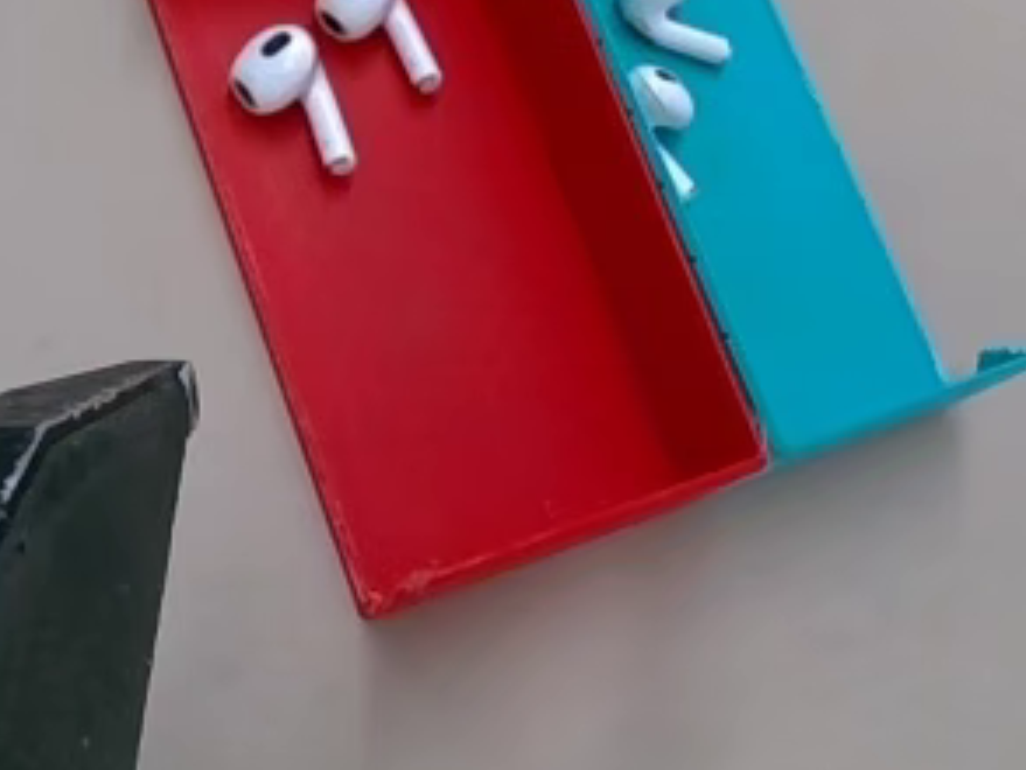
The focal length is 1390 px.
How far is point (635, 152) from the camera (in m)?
0.268
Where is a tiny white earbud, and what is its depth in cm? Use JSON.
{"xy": [281, 68], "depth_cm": 26.4}
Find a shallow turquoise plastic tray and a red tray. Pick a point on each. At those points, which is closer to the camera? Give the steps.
Shallow turquoise plastic tray: at (824, 334), depth: about 30.2 cm
Red tray: at (491, 334), depth: about 27.4 cm
Compare the depths: 27.4 < 30.2
Closer to the camera: red tray
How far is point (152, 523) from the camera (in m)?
0.093
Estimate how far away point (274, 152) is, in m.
0.271
